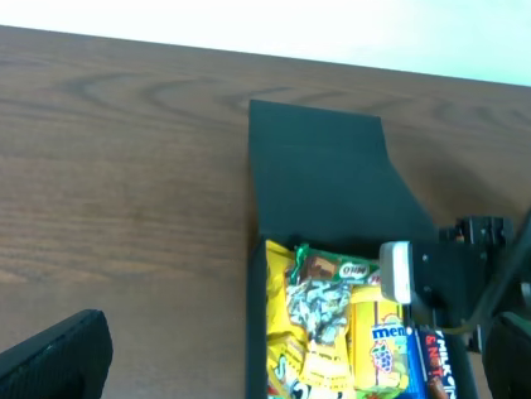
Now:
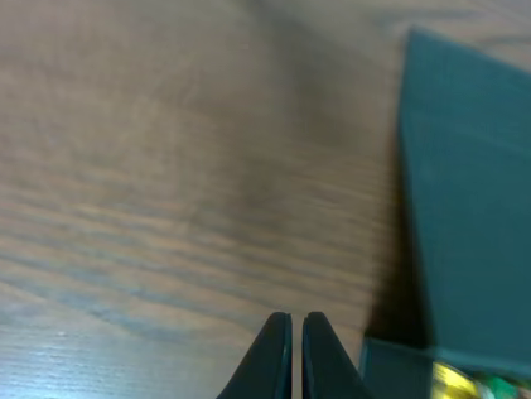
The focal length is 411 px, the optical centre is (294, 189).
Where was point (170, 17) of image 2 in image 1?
[110, 119]
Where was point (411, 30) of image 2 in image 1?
[250, 102]
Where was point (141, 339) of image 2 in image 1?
[114, 279]
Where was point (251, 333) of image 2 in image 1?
[178, 270]
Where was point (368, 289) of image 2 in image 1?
[245, 237]
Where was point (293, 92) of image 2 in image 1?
[185, 145]
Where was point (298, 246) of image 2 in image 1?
[200, 221]
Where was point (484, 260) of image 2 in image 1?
[294, 196]
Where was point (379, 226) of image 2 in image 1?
[248, 205]
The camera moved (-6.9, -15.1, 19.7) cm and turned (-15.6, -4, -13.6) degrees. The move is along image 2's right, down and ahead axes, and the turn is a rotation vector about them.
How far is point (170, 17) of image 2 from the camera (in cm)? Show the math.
Match in image 1: (110, 119)
Lens distortion: small
With the camera's turn undone = (110, 119) rotated by (15.6, 4, 13.6) degrees = (163, -43)
Parallax in y = -43 − 17 = -60 px
Pixels from centre = -43 − 189 = -232 px
Depth = (focal length × move down − pixels from centre × move ahead) ÷ parallax = (411 × (-15.1) − (-232) × 19.7) ÷ (-60) = (-6206.1 − (-4570.4)) ÷ (-60) = -1635.7 ÷ (-60) = 27.3 cm
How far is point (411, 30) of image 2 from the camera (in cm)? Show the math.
Match in image 1: (250, 102)
Lens distortion: small
With the camera's turn undone = (250, 102) rotated by (15.6, 4, 13.6) degrees = (314, -29)
Parallax in x = 314 − 411 = -97 px
Pixels from centre = 314 − 294 = 20 px
Depth = (focal length × move right − pixels from centre × move ahead) ÷ parallax = (411 × (-6.9) − 20 × 19.7) ÷ (-97) = (-2835.9 − 394) ÷ (-97) = -3229.9 ÷ (-97) = 33.3 cm
